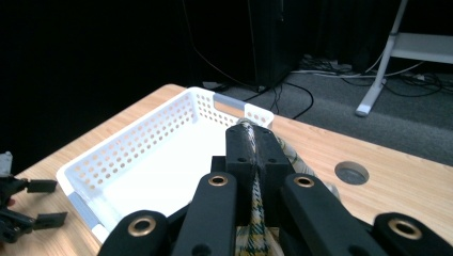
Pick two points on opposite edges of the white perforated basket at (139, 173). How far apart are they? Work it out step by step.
Real span ~ 29.8 cm
Opposite edges: (80, 213), (252, 106)
Span in the image = sqrt((252 - 80)**2 + (213 - 106)**2) = 203 px
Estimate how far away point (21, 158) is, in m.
1.168
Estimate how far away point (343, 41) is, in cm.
181.6
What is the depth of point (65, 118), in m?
1.242
